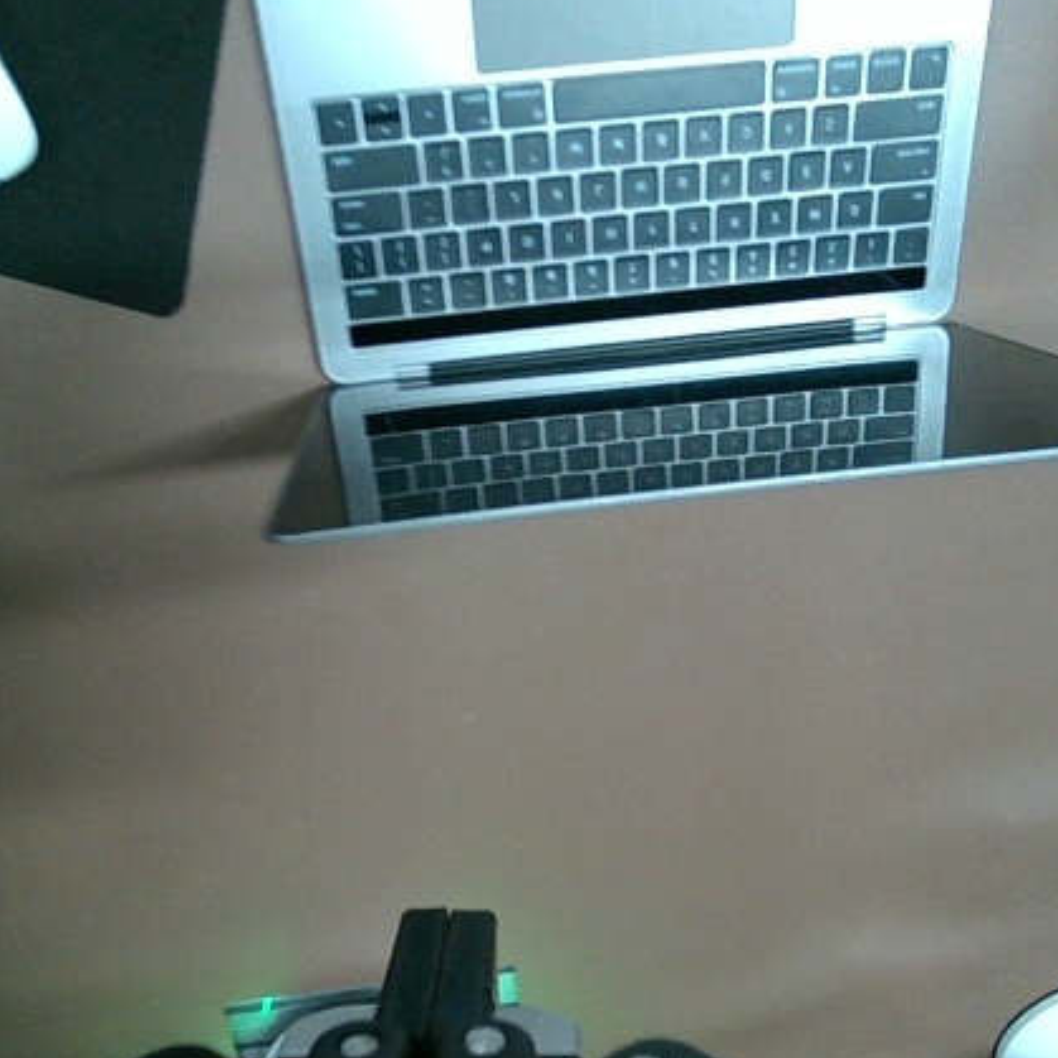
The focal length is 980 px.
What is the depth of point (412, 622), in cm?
52.6
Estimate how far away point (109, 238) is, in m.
0.422
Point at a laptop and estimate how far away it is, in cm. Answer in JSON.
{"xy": [630, 231], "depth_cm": 43.7}
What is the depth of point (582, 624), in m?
0.536
